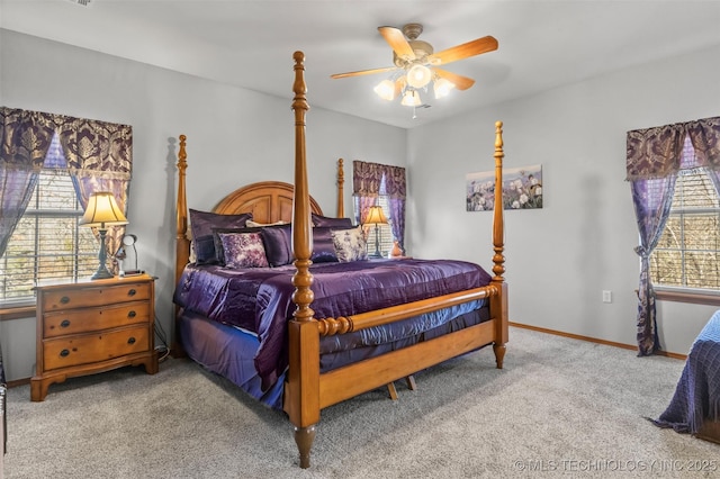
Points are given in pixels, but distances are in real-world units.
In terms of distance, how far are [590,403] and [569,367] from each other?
0.70 m

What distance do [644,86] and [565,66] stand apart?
73cm

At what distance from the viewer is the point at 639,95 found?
11.8ft

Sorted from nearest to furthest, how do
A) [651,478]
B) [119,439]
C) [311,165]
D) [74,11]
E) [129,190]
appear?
1. [651,478]
2. [119,439]
3. [74,11]
4. [129,190]
5. [311,165]

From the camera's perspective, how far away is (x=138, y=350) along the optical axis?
3016 millimetres

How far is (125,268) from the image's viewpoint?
11.1 feet

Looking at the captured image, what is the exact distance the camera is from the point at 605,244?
3830 millimetres

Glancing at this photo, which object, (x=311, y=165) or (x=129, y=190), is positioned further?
(x=311, y=165)

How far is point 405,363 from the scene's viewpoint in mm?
2502

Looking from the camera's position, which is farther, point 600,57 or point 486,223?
point 486,223

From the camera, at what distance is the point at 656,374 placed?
9.82 ft

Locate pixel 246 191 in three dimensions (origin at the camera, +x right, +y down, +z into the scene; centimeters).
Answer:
(-117, -49, 403)

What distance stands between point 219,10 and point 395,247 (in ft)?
8.80

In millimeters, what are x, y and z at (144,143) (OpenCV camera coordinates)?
(-1917, -856, 3471)

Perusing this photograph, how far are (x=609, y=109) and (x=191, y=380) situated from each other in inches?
175

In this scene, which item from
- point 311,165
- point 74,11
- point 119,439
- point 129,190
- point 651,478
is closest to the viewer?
point 651,478

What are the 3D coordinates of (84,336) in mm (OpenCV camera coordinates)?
(-1956, 692, 2773)

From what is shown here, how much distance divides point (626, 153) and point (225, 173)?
389cm

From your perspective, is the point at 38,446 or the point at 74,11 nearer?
the point at 38,446

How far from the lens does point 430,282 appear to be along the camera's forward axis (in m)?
2.75

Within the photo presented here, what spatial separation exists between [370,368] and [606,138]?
3284 millimetres

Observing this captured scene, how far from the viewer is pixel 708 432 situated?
2.05m

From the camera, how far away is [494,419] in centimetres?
231
